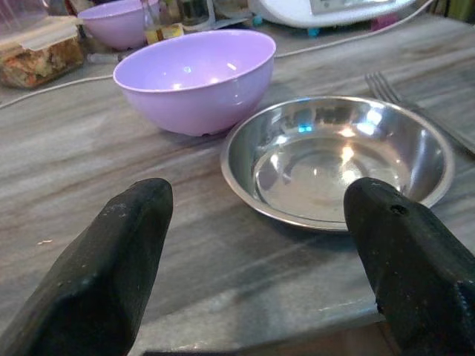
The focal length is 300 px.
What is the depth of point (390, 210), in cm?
7.5
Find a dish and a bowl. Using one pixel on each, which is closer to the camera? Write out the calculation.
Dish: pixel (337, 159), depth ~ 22.2 cm
Bowl: pixel (194, 78), depth ~ 31.1 cm
Compare the depths: 22.2 < 31.1
Answer: dish
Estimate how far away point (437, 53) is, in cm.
35.2
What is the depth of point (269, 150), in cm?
23.1
